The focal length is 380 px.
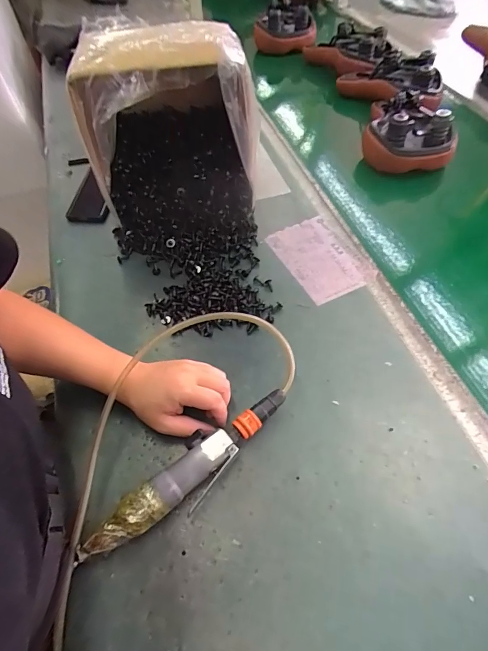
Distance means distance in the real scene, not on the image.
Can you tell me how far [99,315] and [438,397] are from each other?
0.513 m

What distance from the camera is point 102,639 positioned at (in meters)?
0.366

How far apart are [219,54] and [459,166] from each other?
0.858m

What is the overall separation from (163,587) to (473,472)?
378 millimetres

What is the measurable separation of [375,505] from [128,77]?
2.068ft

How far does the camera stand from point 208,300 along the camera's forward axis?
0.601m

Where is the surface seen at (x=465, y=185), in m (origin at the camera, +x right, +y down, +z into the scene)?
(0.641, -0.406, 1.095)

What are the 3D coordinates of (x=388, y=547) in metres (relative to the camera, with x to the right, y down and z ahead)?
(0.156, 0.240, 0.409)

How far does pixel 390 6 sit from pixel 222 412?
1.651m

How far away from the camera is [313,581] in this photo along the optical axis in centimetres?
39.1

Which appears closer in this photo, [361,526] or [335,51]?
[361,526]

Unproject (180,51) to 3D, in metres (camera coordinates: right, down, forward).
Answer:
(-0.087, -0.376, 0.518)

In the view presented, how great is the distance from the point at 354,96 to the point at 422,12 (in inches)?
25.39

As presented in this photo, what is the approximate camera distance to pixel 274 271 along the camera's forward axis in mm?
645

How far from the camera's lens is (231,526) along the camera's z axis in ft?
1.393

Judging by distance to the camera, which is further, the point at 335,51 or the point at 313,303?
the point at 335,51

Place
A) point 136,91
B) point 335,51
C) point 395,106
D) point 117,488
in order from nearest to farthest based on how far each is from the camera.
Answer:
1. point 117,488
2. point 136,91
3. point 395,106
4. point 335,51

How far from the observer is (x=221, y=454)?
1.438ft

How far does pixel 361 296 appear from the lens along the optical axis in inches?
23.87

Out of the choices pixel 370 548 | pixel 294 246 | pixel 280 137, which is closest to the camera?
pixel 370 548

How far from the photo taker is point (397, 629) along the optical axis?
36.7 cm

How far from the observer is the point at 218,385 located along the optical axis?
47.3 centimetres

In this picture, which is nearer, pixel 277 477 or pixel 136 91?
pixel 277 477
